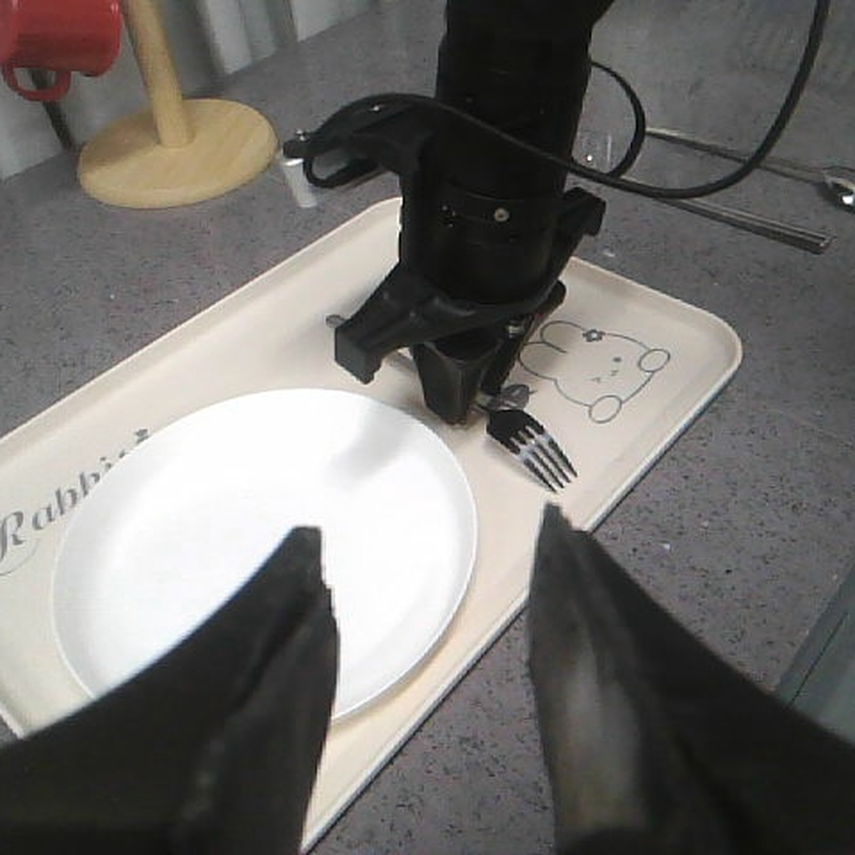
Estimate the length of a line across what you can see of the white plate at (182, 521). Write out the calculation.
True size ≈ 18.1 cm
Opposite edges: (67, 531), (473, 564)
Size in pixels = sqrt((473 - 67)^2 + (564 - 531)^2) = 407 px
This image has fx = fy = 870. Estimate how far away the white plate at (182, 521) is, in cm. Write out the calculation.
Depth = focal length * true size / size in pixels = 870 * 18.1 / 407 = 38.7 cm
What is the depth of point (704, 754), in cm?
6.8
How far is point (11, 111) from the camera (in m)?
0.657
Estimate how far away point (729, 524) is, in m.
0.396
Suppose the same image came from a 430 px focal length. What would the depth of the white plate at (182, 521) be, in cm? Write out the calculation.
Depth = focal length * true size / size in pixels = 430 * 18.1 / 407 = 19.1 cm
